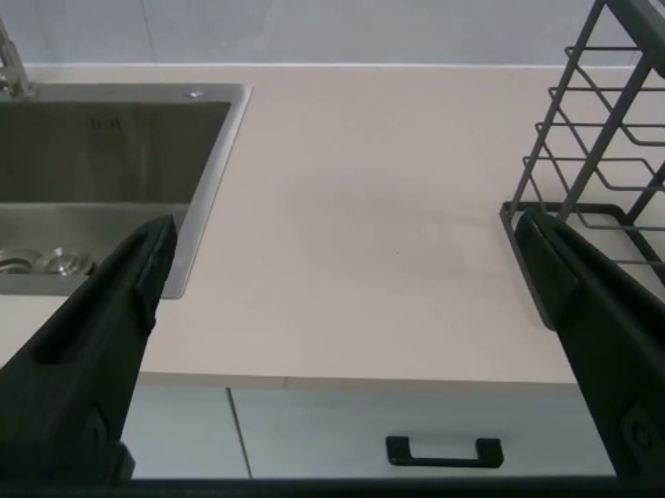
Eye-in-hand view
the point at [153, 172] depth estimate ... 68.3 cm
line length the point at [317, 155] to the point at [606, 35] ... 56.3 cm
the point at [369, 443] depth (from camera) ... 41.5 cm
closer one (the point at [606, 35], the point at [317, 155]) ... The point at [317, 155]
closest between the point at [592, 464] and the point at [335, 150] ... The point at [592, 464]
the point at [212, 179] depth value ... 49.4 cm
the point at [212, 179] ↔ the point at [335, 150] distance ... 15.1 cm
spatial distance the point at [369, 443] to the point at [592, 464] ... 22.5 cm
